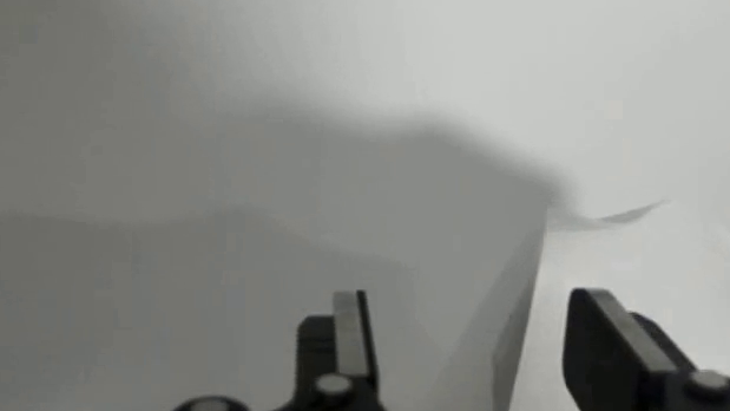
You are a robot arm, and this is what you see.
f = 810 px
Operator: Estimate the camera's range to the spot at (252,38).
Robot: about 30.5 centimeters
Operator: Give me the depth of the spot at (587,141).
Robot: about 38.0 centimeters
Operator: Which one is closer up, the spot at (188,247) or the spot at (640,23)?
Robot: the spot at (188,247)
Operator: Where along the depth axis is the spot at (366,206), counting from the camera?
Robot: about 30.8 centimeters
